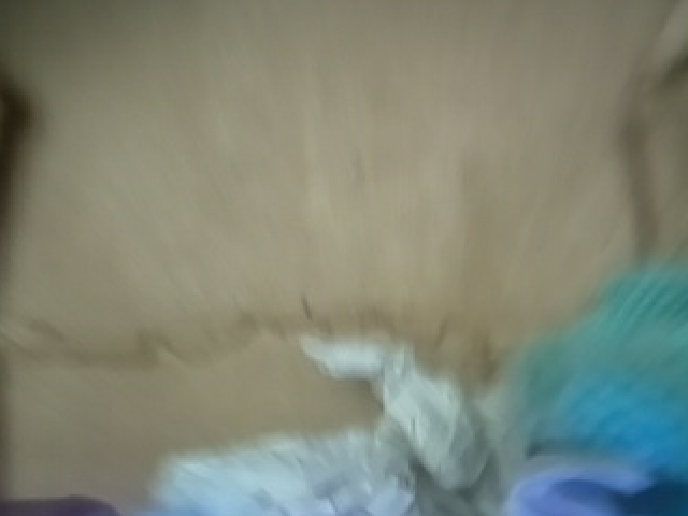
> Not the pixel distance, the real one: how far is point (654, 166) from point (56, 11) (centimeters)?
In the real scene, point (654, 166) and point (56, 11) are separated by 10.0cm, point to point.
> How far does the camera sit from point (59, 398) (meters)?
Point (59, 398) lies at roughly 0.115m from the camera.
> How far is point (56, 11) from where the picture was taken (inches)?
Seen from the camera, point (56, 11) lies at a depth of 4.7in.
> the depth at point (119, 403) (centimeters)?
From the viewpoint of this photo, point (119, 403) is 11.3cm away.
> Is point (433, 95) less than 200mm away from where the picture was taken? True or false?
true
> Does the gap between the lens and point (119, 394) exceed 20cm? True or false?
false
